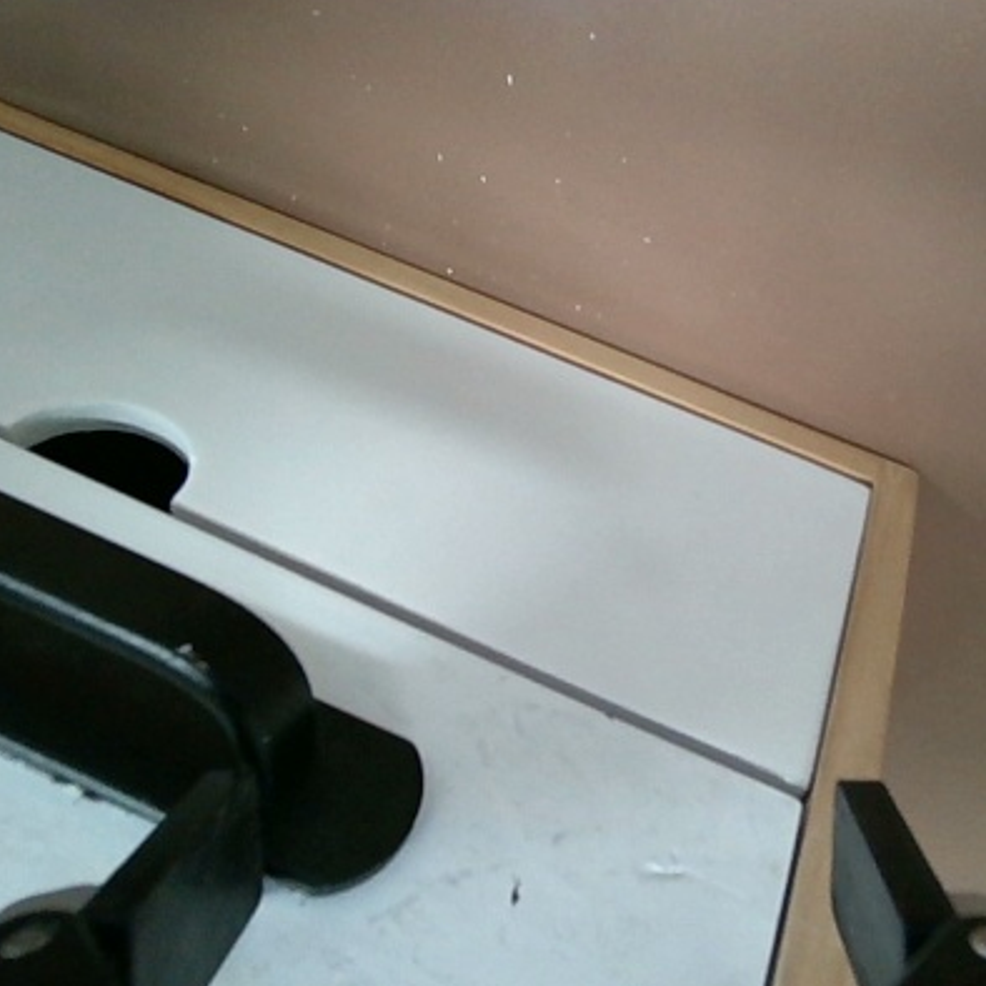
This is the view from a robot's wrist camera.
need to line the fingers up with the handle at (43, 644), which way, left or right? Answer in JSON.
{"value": "left"}

